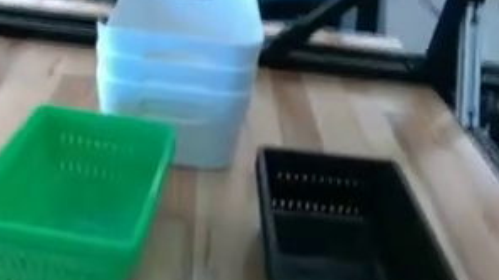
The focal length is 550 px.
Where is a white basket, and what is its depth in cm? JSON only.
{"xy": [206, 115], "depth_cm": 47.7}
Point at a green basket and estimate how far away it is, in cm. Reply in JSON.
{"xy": [56, 210], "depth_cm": 44.4}
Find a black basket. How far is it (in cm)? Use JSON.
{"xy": [351, 243], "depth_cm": 44.7}
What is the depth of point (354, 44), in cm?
78.1
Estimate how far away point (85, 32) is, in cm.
72.5
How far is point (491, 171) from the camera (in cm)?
57.5
